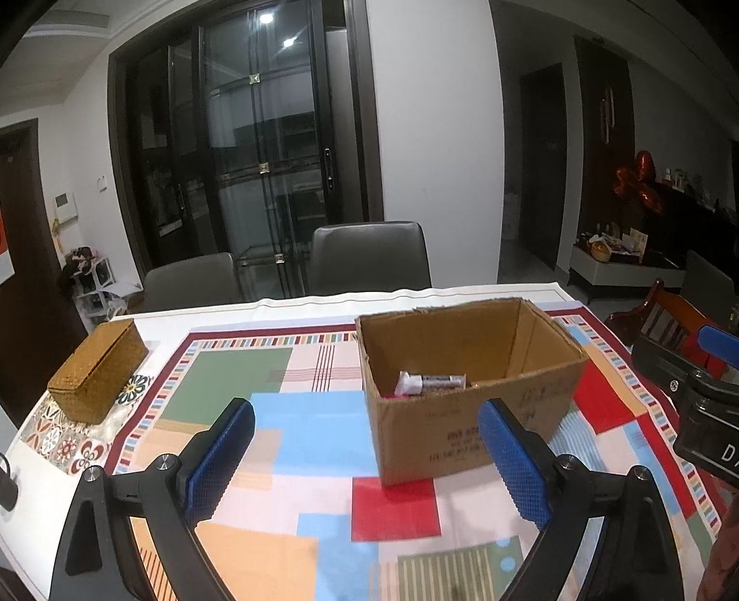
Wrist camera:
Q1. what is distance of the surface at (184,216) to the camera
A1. 1484 mm

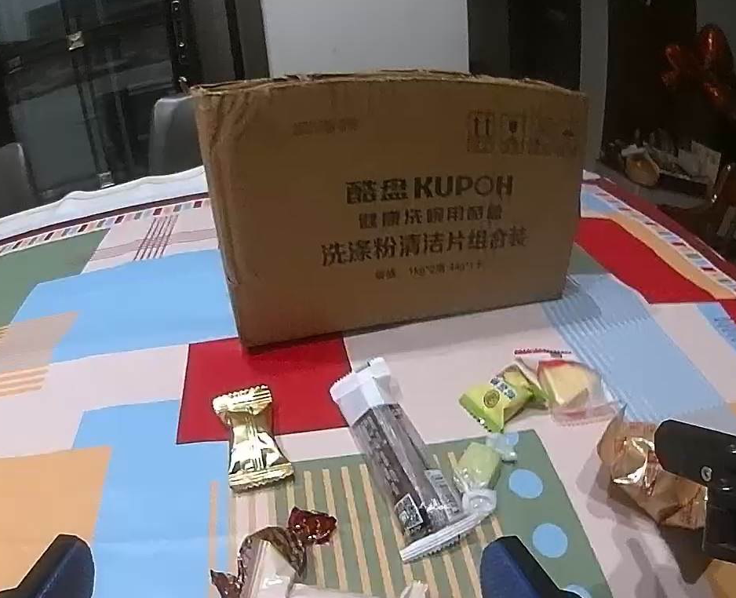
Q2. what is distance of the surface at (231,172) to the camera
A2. 228 mm

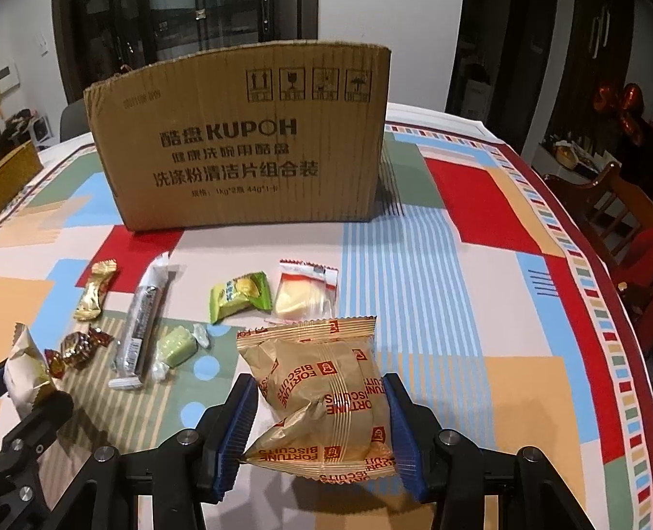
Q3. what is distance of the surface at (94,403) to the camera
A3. 135 mm

